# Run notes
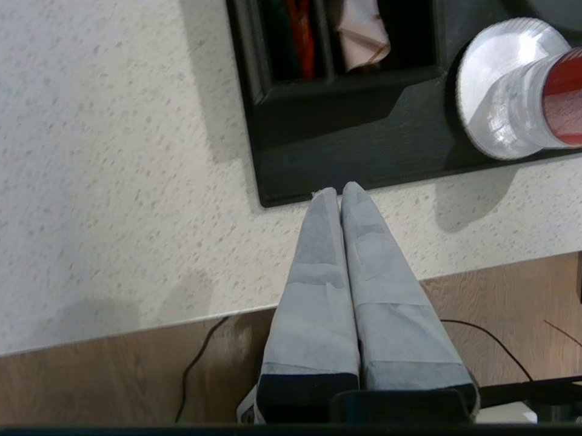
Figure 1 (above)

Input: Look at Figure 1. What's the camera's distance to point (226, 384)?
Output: 113.4 cm.
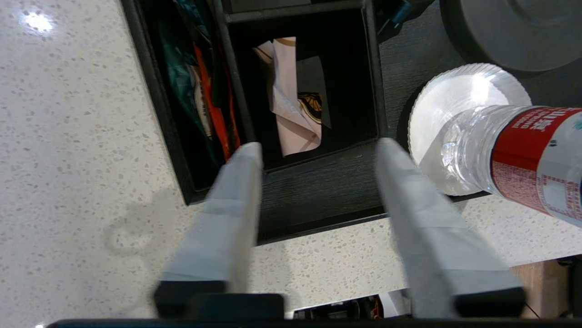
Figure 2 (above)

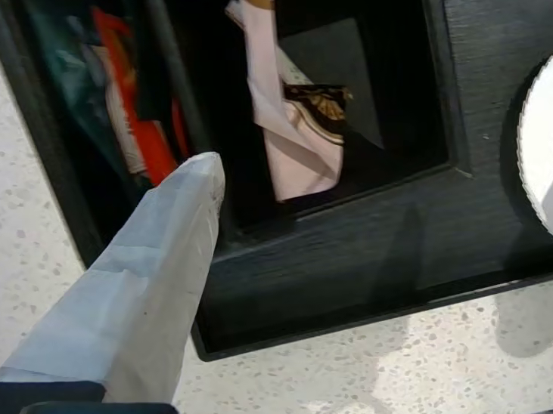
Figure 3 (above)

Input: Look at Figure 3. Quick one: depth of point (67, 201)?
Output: 13.9 cm.
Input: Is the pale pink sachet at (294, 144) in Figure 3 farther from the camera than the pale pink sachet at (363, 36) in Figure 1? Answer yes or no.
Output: No.
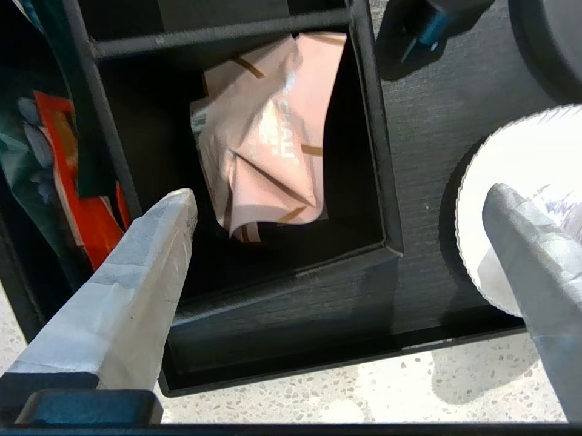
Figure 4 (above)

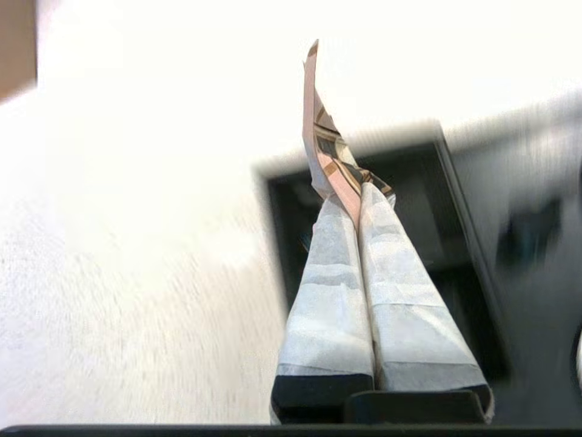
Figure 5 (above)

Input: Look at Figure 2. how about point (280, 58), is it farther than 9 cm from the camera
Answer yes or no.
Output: Yes.
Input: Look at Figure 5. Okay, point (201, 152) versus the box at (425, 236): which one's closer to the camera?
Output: The box at (425, 236).
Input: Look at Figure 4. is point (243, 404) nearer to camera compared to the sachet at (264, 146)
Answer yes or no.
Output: No.
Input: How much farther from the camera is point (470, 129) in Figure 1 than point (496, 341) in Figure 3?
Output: 6.2 cm.
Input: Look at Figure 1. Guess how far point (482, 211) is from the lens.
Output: 34.1 cm.
